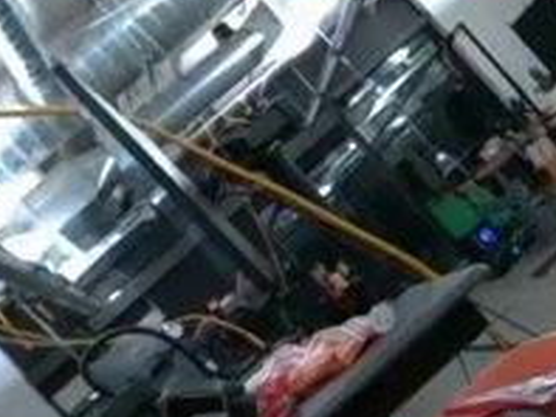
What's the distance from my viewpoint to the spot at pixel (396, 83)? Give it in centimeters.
~501.9 cm
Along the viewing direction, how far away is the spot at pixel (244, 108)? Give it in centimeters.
~501.8 cm
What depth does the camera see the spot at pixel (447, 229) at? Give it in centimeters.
~493.3 cm
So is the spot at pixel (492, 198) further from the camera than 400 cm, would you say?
yes
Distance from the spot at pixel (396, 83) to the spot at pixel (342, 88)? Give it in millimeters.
~292 mm
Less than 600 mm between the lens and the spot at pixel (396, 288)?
no
